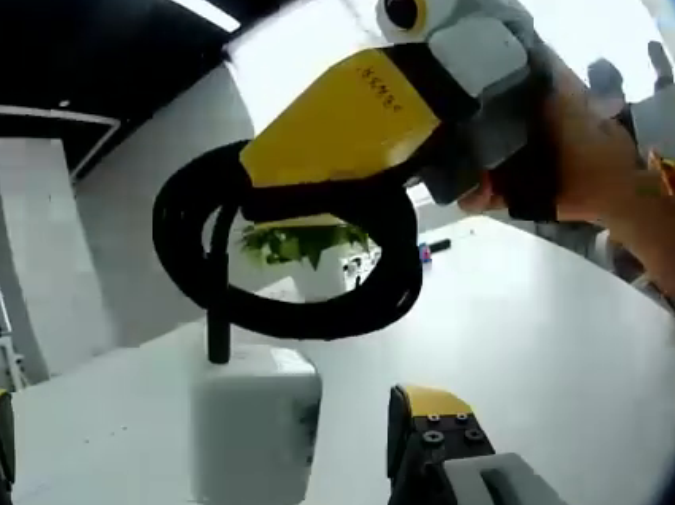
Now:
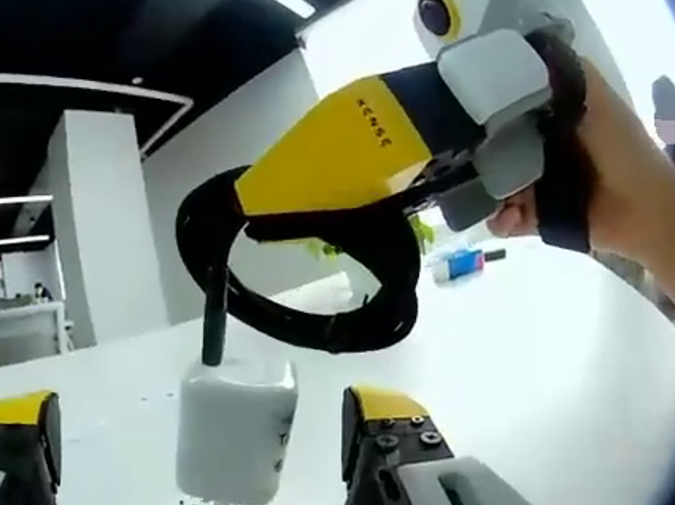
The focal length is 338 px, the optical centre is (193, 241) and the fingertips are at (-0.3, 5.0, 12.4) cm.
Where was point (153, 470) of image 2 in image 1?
[147, 504]
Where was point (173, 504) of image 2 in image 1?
out of view
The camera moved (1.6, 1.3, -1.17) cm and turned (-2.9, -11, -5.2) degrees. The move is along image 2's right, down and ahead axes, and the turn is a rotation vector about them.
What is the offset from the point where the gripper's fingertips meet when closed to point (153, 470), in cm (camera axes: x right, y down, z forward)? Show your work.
Same point in image 1: (147, 504)
Lens distortion: too large to triangulate
Depth by eye ≈ 22.8 cm
Right of the camera ≈ -3.3 cm
Down from the camera ≈ 18.7 cm
Offset = (right, down, depth) - fingertips = (-3.3, 18.7, 22.8) - (-0.3, 5.0, 12.4) = (-3.0, 13.7, 10.4) cm
Would closing now pinch that exact spot? no
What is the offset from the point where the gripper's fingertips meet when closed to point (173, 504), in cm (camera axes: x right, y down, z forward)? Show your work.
Same point in image 1: out of view, so can't triangulate
Depth by eye ≈ 17.6 cm
Right of the camera ≈ -1.3 cm
Down from the camera ≈ 17.6 cm
Offset = (right, down, depth) - fingertips = (-1.3, 17.6, 17.6) - (-0.3, 5.0, 12.4) = (-1.0, 12.6, 5.2) cm
Would closing now pinch that exact spot? no
